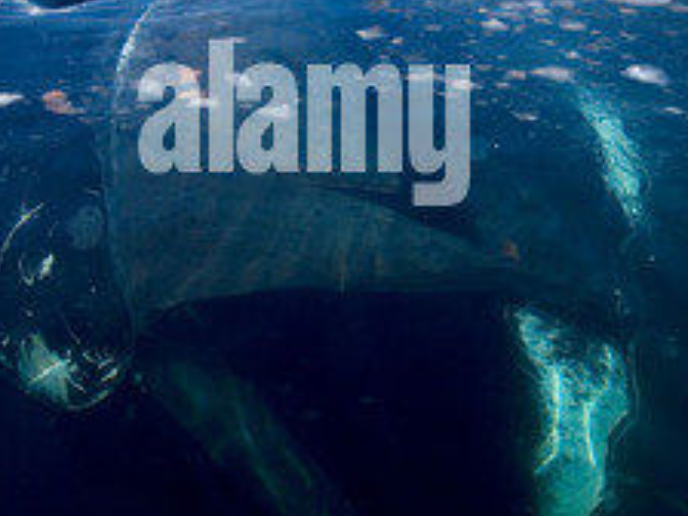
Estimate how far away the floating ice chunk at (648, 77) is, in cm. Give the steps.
Opposite edges: (623, 72), (667, 78)
Real size ≈ 25.6 cm
Size in pixels = sqrt((667 - 623)^2 + (78 - 72)^2) = 44 px
Focal length ≈ 750 px
Depth = focal length * real size / size in pixels = 750 * 25.6 / 44 = 436.4 cm
